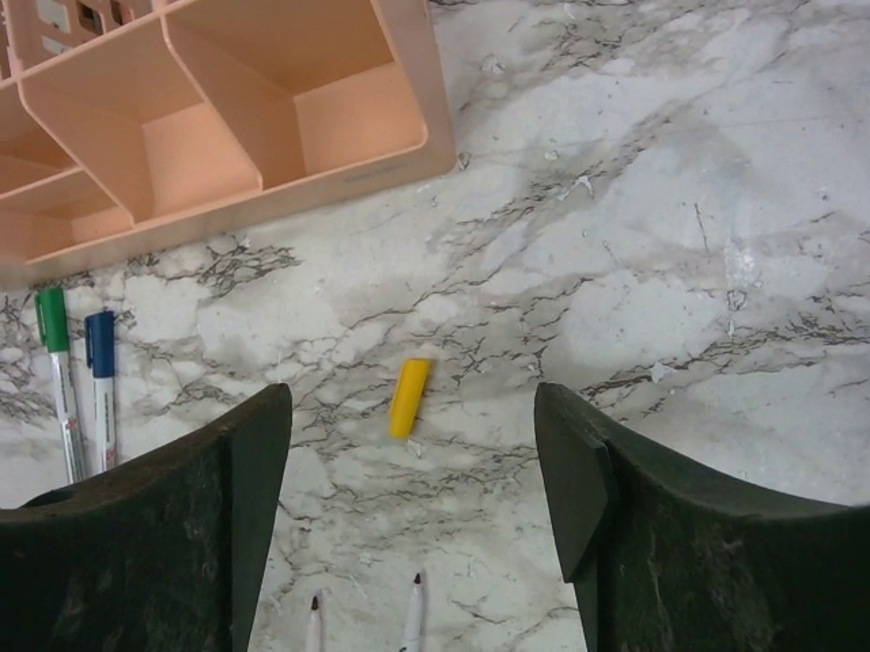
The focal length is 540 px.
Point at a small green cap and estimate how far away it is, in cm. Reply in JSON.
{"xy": [49, 299], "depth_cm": 33.7}
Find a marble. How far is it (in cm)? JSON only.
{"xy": [642, 238], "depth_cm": 23.3}
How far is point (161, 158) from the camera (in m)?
0.282
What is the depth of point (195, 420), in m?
0.316
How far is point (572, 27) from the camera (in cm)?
23.9
